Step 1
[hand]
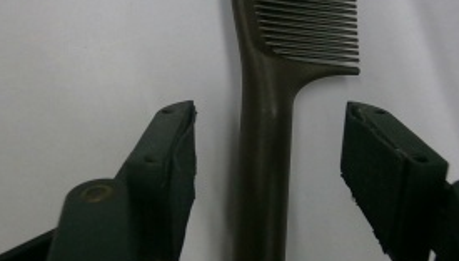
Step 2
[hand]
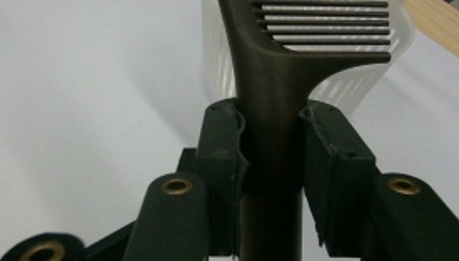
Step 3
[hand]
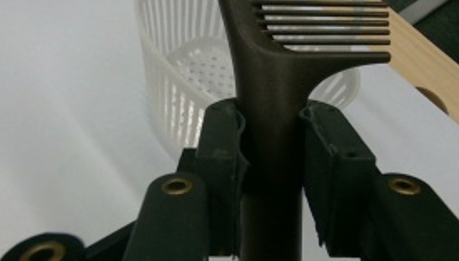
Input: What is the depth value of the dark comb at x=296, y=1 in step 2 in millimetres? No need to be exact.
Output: Around 80mm
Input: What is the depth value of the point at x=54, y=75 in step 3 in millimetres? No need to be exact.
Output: Around 276mm
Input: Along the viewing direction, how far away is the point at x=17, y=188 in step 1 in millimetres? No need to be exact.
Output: Around 132mm
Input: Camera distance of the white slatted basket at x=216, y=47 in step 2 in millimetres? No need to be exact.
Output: Around 242mm
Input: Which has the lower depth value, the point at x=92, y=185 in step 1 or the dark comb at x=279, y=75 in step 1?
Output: The point at x=92, y=185 in step 1
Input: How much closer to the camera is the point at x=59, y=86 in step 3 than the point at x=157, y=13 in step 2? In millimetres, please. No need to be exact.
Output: 50mm
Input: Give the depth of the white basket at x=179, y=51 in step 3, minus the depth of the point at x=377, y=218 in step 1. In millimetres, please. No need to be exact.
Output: 207mm
